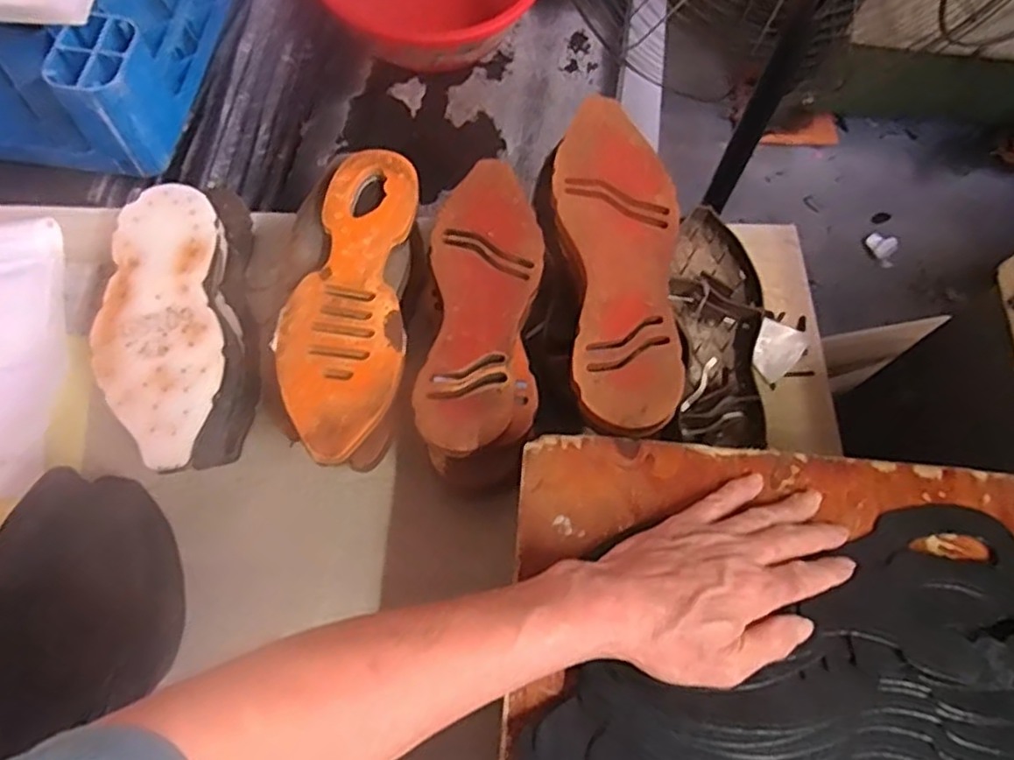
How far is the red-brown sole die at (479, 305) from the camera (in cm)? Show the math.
Opposite edges: (485, 159), (471, 489)
Physical size: about 29.1 cm
Size in pixels = sqrt((485 - 471)^2 + (489 - 159)^2) = 330 px
Focal length: about 670 px
Depth = focal length * physical size / size in pixels = 670 * 29.1 / 330 = 59.1 cm
